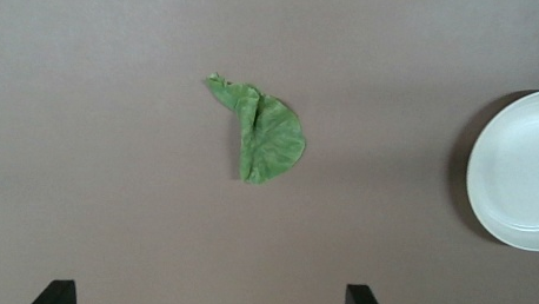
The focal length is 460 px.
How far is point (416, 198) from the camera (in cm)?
56.8
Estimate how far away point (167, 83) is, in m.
0.55
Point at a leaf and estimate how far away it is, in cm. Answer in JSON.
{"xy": [272, 150], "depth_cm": 55.8}
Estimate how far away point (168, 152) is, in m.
0.56
